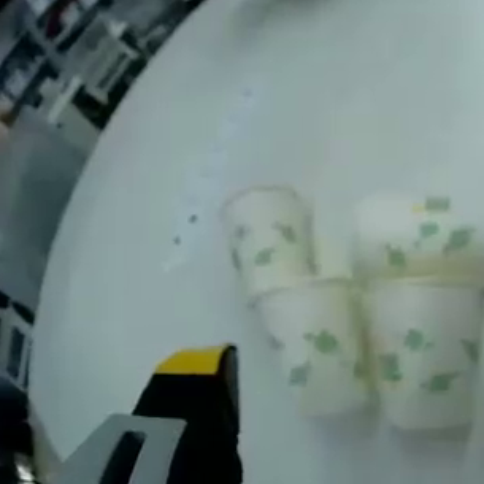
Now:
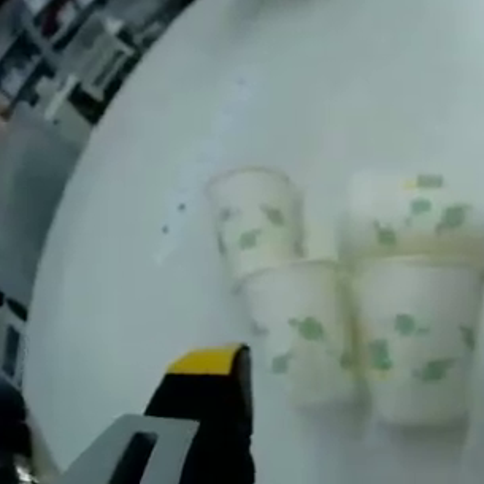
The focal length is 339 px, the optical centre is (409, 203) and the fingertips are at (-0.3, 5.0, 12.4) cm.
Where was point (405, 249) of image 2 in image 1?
[414, 271]
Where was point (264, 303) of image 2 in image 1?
[280, 320]
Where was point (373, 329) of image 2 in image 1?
[384, 343]
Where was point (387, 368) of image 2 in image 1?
[398, 380]
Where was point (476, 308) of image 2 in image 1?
[480, 323]
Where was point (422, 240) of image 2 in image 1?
[431, 261]
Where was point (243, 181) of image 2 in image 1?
[256, 200]
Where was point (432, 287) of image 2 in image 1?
[439, 305]
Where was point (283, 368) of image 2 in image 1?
[300, 380]
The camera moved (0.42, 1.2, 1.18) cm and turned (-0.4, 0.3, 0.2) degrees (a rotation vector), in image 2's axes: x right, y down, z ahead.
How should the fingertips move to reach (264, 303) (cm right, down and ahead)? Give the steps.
In image 1: (280, 320)
Lens distortion: too large to triangulate
Estimated depth ≈ 17.4 cm
Right of the camera ≈ -8.3 cm
Down from the camera ≈ 5.7 cm
Offset = (right, down, depth) − fingertips = (-8.3, 5.7, 17.4) − (-0.3, 5.0, 12.4) = (-8.0, 0.7, 5.0) cm
Between the fingers? no
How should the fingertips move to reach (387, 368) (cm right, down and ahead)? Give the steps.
In image 1: (398, 380)
Lens distortion: noticeable, but triangulation still works here
Corrected for the turn = (398, 380) rotated by (0.4, -0.3, -0.2) degrees = (397, 377)
Shift in x = 397 − 387 = 10 px
Pixels from centre = 397 − 409 = -12 px
Depth = (focal length × move right − pixels from centre × move ahead) ÷ shift = (339 × 0.42 − (-12) × 1.18) ÷ 10 = (142.38 − (-14.16)) ÷ 10 = 156.54 ÷ 10 = 15.7 cm
Right of the camera ≈ -1.1 cm
Down from the camera ≈ 8.4 cm
Offset = (right, down, depth) − fingertips = (-1.1, 8.4, 15.7) − (-0.3, 5.0, 12.4) = (-0.8, 3.4, 3.3) cm
Between the fingers? no
